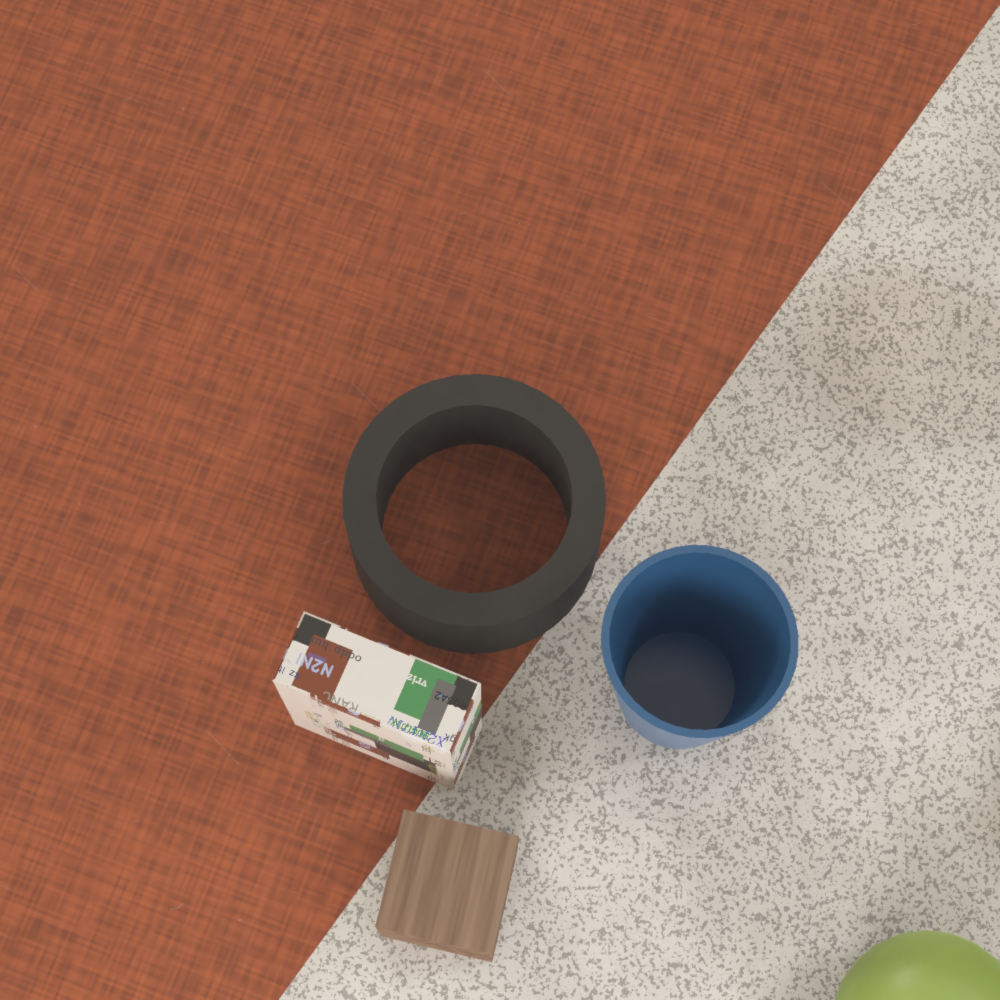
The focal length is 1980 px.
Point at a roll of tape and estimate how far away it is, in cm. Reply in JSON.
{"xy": [467, 423], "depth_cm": 79.8}
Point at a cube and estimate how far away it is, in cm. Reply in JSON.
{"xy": [447, 885], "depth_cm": 72.8}
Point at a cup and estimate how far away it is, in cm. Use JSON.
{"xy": [698, 645], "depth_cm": 79.5}
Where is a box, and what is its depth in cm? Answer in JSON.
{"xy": [380, 700], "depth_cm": 70.3}
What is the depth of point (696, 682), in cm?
79.1
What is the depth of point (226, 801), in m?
0.78
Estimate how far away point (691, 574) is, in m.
0.74
